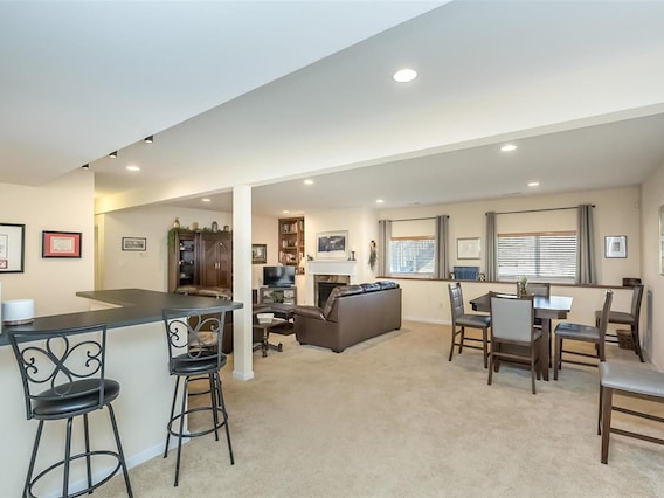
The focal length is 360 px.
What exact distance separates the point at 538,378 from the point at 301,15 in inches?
171

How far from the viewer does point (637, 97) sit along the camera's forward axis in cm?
196

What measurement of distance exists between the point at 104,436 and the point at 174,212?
607 centimetres

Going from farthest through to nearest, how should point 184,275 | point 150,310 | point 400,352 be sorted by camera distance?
1. point 184,275
2. point 400,352
3. point 150,310

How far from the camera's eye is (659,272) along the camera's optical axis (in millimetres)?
4041

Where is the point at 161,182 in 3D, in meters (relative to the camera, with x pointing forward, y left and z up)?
(5.26, 2.48, 0.96)

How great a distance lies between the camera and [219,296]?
5.17 meters

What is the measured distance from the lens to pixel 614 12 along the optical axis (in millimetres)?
1603

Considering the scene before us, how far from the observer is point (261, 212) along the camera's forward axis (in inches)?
340

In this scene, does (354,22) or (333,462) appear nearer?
(354,22)

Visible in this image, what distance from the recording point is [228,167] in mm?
4256

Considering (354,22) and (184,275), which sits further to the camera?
(184,275)

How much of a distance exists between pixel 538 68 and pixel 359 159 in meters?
1.43

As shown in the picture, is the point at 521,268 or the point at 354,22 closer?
the point at 354,22

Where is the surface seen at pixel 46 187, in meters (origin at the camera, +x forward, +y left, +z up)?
(4.39, 3.46, 0.74)

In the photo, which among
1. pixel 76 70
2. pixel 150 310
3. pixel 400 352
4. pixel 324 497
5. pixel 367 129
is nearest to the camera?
pixel 76 70

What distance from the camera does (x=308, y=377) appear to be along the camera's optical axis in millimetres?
4037

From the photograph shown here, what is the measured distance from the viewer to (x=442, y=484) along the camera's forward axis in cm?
215

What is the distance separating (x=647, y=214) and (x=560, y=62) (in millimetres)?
4258

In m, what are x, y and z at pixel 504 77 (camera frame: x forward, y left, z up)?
(2.16, -1.06, 1.05)

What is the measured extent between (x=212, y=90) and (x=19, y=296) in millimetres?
4047

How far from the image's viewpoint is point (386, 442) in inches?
103

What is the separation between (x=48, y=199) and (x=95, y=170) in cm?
63
